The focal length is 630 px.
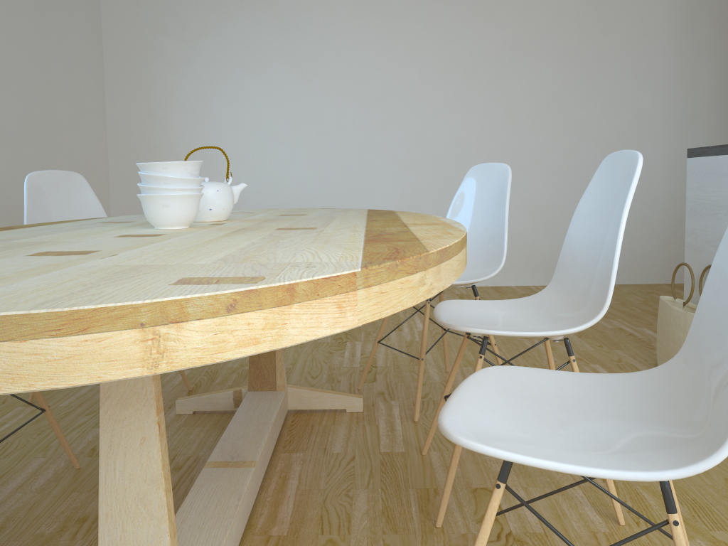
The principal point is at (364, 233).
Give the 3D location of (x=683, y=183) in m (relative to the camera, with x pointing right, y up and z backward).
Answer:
(2.48, 0.38, -4.89)

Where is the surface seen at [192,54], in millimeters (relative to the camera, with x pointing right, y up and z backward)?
(-1323, 1379, -4848)

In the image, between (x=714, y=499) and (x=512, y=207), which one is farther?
(x=512, y=207)

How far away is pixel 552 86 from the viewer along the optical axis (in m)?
4.84

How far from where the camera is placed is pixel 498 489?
2.95 feet

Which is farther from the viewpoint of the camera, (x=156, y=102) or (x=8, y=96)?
(x=156, y=102)

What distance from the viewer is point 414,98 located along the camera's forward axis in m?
4.86

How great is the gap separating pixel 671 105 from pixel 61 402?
4.58 metres

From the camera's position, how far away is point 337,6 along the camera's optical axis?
481 centimetres

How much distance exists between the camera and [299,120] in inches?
192

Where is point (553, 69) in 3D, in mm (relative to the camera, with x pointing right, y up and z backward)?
(1454, 1259, -4830)

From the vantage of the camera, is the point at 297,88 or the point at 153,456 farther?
the point at 297,88

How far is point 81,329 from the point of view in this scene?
53 centimetres

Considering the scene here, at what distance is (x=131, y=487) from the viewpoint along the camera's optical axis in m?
0.98

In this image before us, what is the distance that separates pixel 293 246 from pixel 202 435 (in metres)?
1.33

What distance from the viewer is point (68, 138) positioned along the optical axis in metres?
4.27

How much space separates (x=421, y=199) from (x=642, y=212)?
1.73m

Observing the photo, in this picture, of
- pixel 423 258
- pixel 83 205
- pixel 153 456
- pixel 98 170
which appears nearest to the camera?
pixel 423 258

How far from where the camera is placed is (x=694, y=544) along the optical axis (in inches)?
55.9

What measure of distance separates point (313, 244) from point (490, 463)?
1.14 m

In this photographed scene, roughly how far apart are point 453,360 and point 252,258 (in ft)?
7.29

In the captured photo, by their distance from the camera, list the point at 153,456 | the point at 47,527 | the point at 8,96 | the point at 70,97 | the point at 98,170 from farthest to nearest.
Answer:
the point at 98,170 > the point at 70,97 > the point at 8,96 > the point at 47,527 > the point at 153,456

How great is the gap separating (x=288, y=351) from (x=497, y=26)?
308 cm
